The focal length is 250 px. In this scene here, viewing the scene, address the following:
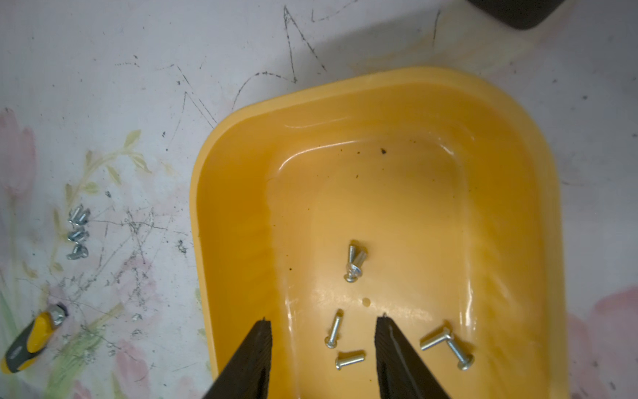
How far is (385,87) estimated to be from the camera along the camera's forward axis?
0.096 meters

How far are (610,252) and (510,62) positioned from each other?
0.108m

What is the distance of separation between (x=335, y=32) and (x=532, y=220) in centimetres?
15.0

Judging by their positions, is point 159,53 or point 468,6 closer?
point 468,6

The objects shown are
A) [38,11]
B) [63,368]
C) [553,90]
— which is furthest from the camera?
[63,368]

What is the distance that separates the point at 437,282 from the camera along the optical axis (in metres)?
0.158

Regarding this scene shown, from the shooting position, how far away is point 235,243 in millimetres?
162

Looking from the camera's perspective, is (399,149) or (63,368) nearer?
(399,149)

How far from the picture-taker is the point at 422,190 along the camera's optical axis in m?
0.154

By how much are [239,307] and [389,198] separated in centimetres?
11.9

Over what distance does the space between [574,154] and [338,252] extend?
0.472 feet

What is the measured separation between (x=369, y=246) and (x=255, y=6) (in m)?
0.185

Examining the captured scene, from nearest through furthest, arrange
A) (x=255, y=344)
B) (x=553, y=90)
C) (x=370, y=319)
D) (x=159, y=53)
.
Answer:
(x=255, y=344) → (x=553, y=90) → (x=370, y=319) → (x=159, y=53)

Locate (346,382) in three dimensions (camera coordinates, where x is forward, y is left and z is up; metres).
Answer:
(0.190, -0.021, -0.129)

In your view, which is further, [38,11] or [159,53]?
[38,11]

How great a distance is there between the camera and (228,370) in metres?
0.072

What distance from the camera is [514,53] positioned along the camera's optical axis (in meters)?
0.132

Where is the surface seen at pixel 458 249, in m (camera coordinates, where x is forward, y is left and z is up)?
(0.151, -0.086, -0.028)

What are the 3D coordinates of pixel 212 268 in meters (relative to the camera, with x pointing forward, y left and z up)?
(0.145, 0.062, -0.038)

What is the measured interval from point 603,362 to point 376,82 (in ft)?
0.623

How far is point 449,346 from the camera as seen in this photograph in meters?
0.157

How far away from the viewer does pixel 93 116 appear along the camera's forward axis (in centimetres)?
26.0

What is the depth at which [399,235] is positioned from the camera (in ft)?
0.532
